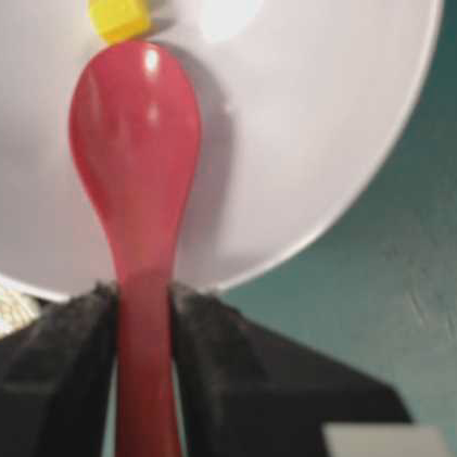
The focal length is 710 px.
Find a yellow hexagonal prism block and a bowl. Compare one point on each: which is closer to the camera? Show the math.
Yellow hexagonal prism block: pixel (118, 17), depth ≈ 19.8 cm
Bowl: pixel (322, 195), depth ≈ 16.0 cm
Comparison: 16.0 < 19.8
Closer to the camera: bowl
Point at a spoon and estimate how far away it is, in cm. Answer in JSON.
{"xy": [136, 142], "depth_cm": 18.1}
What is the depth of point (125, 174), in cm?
17.8
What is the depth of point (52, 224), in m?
0.202
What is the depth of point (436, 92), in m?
0.207
